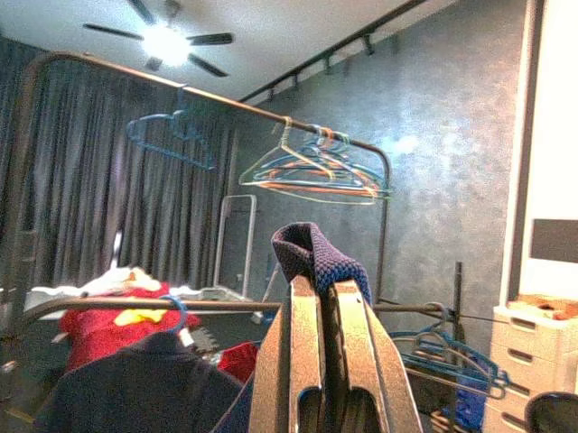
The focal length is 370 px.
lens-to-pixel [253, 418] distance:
6.5 cm
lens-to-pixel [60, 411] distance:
56.3 cm
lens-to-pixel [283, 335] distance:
7.9 cm
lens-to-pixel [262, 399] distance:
6.8 cm
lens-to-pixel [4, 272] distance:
46.0 cm
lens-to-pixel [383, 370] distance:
7.2 cm
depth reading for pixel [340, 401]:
7.4 cm
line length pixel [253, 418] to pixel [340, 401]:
1.9 cm
